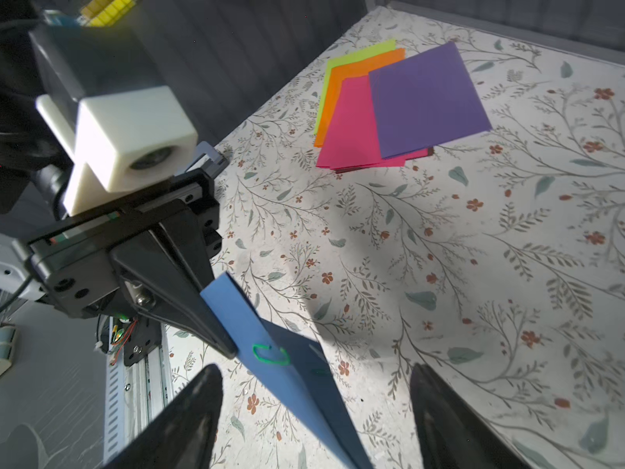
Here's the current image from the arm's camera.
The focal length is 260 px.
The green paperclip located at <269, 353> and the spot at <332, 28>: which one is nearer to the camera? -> The green paperclip located at <269, 353>
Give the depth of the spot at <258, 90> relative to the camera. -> 66.4 cm
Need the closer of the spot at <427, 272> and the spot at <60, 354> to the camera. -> The spot at <427, 272>
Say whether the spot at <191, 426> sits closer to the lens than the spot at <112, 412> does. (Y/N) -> Y
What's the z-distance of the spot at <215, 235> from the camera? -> 21.1 cm
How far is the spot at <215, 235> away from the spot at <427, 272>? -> 23.2 cm
